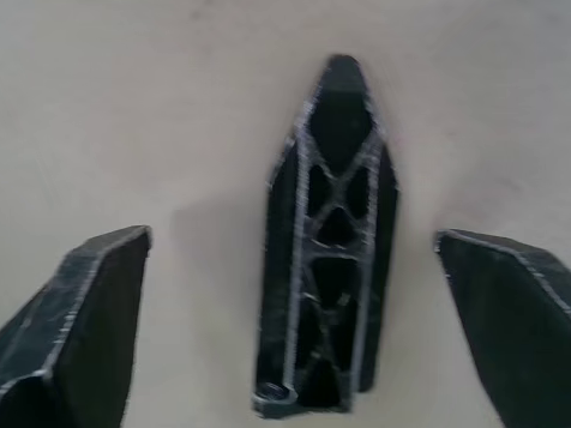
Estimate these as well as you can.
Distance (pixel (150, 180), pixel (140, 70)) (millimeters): 25
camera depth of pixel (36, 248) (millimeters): 117
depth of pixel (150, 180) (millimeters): 108
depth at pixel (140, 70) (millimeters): 101
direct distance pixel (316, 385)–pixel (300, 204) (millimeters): 38
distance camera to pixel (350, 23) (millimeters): 94
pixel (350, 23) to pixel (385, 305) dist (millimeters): 62
